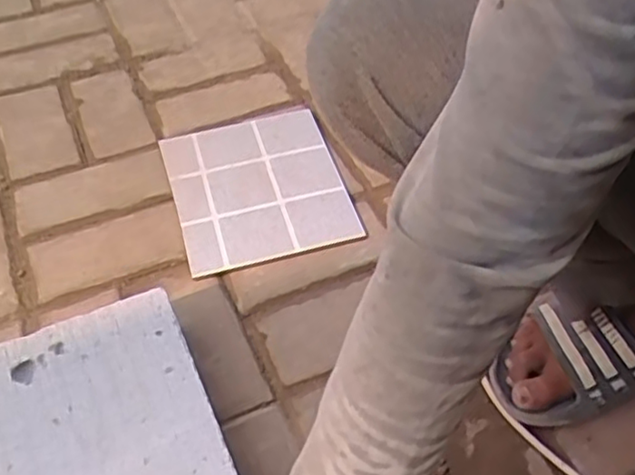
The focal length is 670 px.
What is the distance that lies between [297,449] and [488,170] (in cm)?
42.7

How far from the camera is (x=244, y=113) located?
3.161 feet

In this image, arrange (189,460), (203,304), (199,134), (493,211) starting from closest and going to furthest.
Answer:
(493,211), (189,460), (203,304), (199,134)

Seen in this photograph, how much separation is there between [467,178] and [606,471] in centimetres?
44.1

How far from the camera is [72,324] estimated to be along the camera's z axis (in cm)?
63.8

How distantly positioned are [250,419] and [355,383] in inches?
12.59

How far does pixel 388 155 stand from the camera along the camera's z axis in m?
0.446

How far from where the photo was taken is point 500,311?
346 millimetres

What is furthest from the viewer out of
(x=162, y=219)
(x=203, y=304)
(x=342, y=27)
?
(x=162, y=219)

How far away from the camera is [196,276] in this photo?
770 mm

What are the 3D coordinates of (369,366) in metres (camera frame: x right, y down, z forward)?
(0.028, 0.069, 0.357)

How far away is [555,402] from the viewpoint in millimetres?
634

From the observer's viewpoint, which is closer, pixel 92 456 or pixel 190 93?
pixel 92 456

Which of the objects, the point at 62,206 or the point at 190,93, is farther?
the point at 190,93

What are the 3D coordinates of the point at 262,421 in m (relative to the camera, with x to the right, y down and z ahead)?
(-0.054, 0.181, 0.656)

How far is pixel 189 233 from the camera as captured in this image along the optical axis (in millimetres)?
806

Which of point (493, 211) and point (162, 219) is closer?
point (493, 211)

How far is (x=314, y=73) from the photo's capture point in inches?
17.20

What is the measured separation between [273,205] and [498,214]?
55.1 cm

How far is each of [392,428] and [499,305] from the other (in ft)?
0.288

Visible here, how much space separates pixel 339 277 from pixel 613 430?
0.321 metres

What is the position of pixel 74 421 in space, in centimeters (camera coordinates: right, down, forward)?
(-21.1, 16.0, 58.0)

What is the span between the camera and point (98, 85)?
1040mm
